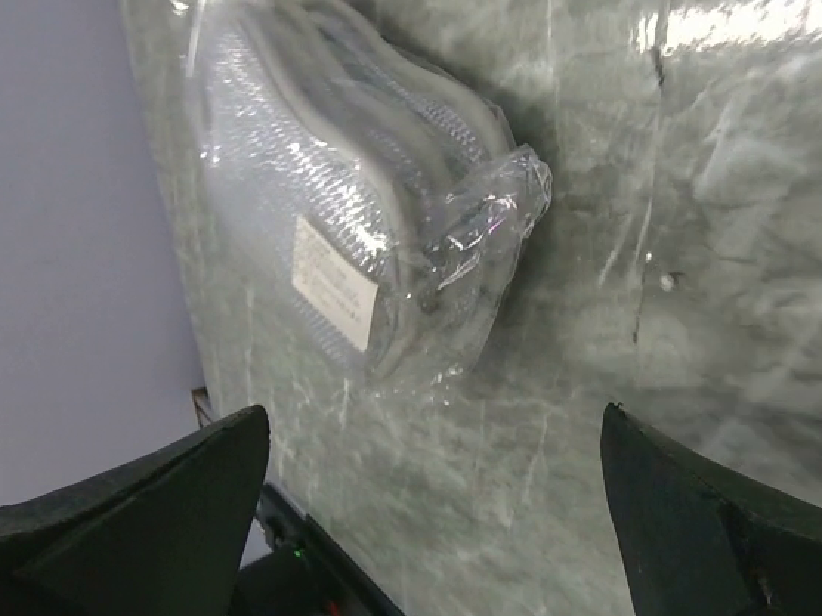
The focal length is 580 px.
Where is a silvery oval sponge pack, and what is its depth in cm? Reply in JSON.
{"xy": [367, 178], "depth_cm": 16.5}
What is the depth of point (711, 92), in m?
0.13
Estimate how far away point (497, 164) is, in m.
0.16
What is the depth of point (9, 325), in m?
0.53
